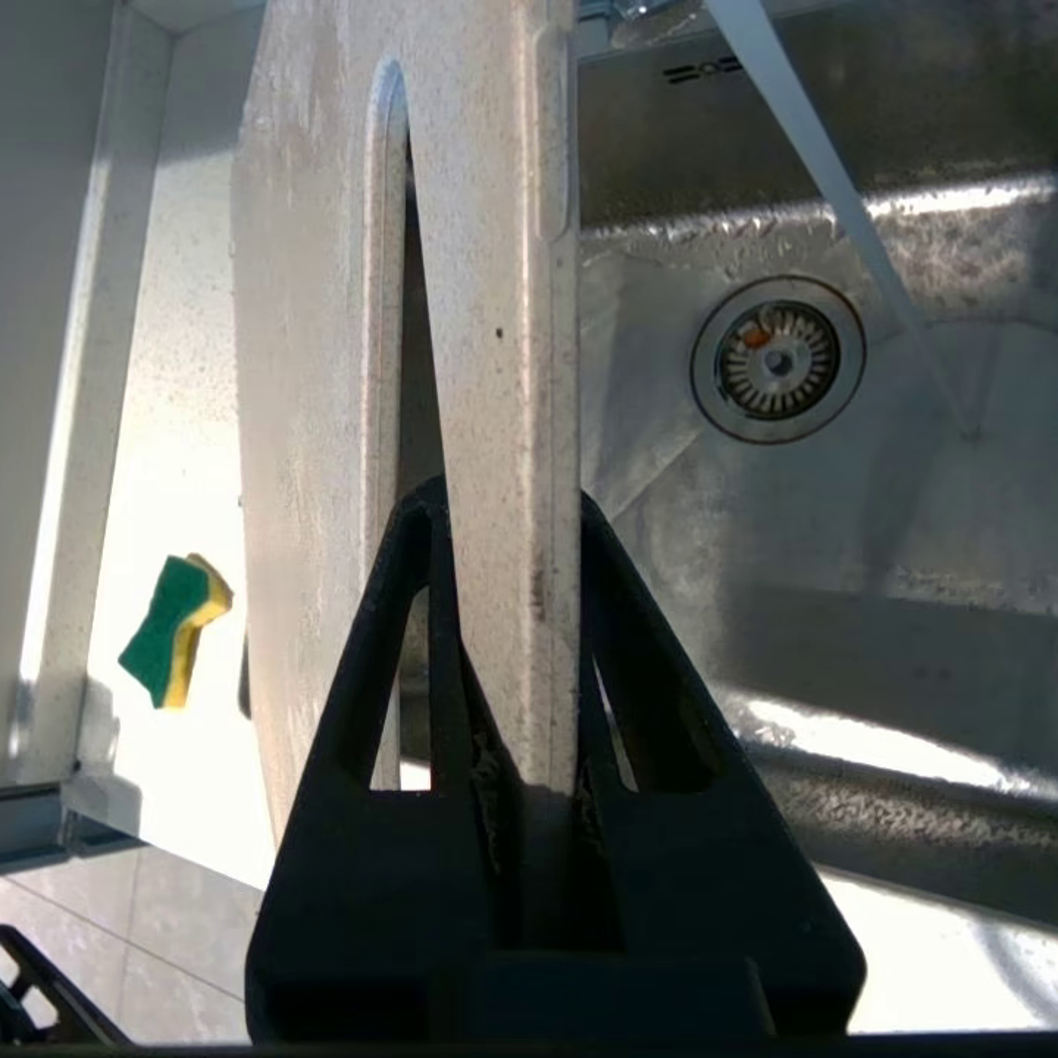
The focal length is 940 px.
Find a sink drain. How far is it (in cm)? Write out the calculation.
Position in the image: (781, 340)
Opposite edges: (692, 360), (861, 360)
Size in pixels = 861 − 692 = 169 px
Actual size ≈ 11.5 cm
Depth = focal length × actual size ÷ size in pixels = 940 × 11.5 ÷ 169 = 64.0 cm
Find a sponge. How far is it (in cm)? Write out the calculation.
Position in the image: (193, 589)
Opposite edges: (147, 690), (208, 564)
Size in pixels = √((208 − 147)² + (690 − 564)²) = 140 px
Actual size ≈ 10.3 cm
Depth = focal length × actual size ÷ size in pixels = 940 × 10.3 ÷ 140 = 69.2 cm
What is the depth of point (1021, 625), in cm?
55.6
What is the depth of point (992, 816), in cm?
54.5
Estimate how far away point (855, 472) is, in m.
0.62
